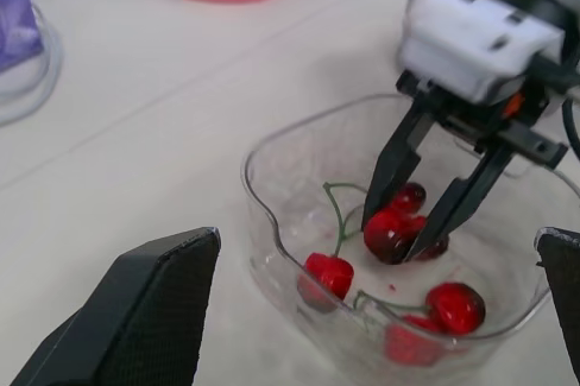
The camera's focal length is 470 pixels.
To grasp the cherry at pixel (455, 305), what opening width is needed in mm? Roughly is fine. Leave out the unit.
30

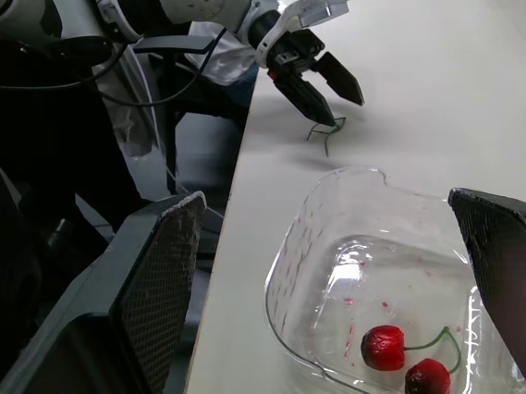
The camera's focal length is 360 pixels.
To grasp the red cherry at pixel (383, 342), what opening width is needed in mm? Roughly is fine. Leave out the unit.
28

